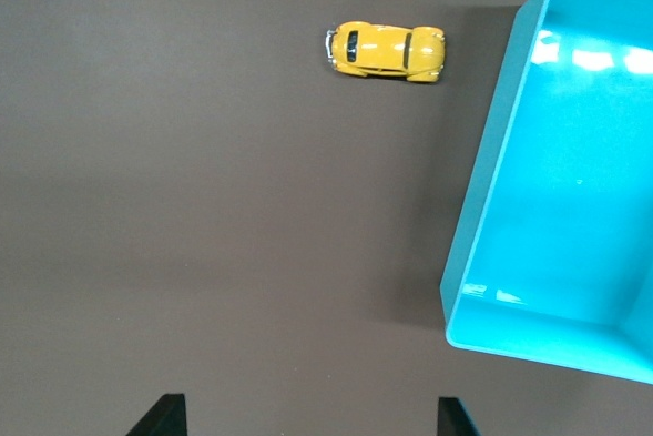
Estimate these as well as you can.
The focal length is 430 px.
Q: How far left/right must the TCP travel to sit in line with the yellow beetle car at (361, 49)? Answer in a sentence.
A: In the left-right direction, the yellow beetle car at (361, 49) is displaced from the claw by 29 millimetres right.
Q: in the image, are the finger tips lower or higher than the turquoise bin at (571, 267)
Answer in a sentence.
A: In the image, the finger tips appear lower than the turquoise bin at (571, 267).
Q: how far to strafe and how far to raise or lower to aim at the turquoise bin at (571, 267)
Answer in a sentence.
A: The sideways and vertical offset from the gripper's axis to the turquoise bin at (571, 267) is 266 millimetres right and 4 millimetres up.
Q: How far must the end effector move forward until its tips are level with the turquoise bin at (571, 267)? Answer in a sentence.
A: The forward distance from the fingertips along the tool axis to the turquoise bin at (571, 267) is 309 millimetres.
